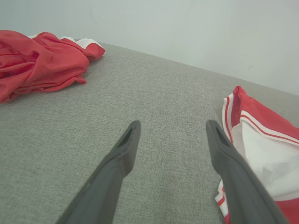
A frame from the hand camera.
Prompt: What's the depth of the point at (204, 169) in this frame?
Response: 0.172 metres

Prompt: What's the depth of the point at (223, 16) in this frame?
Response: 0.490 metres

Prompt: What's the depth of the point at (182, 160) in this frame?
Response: 0.178 metres

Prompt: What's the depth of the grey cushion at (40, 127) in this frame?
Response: 0.194 metres

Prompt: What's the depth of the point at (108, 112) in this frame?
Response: 0.221 metres

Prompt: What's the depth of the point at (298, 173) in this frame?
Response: 0.143 metres

